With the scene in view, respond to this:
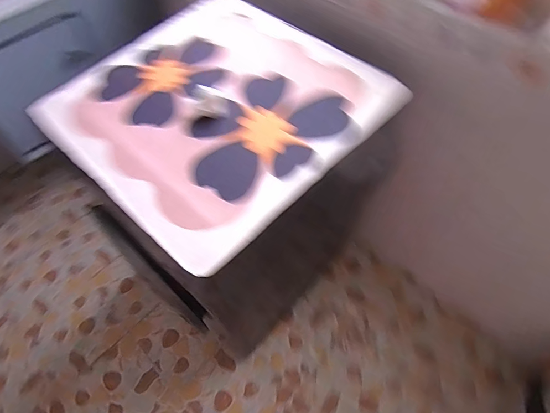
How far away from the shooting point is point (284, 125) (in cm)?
71.4

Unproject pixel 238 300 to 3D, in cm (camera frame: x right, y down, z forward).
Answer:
(-12.5, 32.0, 117.4)

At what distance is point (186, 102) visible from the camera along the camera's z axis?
2.435 feet

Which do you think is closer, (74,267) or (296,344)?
(296,344)

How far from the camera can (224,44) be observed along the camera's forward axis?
0.897 m

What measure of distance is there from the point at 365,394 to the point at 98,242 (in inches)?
49.94

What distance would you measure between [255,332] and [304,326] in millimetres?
193

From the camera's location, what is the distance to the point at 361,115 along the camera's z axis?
28.02 inches

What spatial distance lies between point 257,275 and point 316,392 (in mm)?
465

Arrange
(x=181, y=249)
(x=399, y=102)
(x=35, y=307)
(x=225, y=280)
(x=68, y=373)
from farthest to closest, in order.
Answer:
1. (x=35, y=307)
2. (x=68, y=373)
3. (x=225, y=280)
4. (x=399, y=102)
5. (x=181, y=249)

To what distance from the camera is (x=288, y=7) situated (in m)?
1.058

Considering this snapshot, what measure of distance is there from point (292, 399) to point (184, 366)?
41.1 cm

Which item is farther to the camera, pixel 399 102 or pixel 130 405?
pixel 130 405

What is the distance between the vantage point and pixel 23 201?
72.96 inches

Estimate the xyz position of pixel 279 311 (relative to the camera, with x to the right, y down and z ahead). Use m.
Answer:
(0.013, 0.385, 1.275)

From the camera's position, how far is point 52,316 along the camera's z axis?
1414 millimetres

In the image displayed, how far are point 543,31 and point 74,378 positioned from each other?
1.685m

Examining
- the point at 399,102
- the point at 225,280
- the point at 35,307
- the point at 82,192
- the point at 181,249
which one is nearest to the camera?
the point at 181,249

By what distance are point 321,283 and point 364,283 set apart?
0.566 feet

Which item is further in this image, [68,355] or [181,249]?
[68,355]

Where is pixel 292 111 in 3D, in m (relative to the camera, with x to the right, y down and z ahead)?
(0.038, -0.204, 0.752)

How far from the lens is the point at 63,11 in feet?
3.830

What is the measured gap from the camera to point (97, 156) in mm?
687
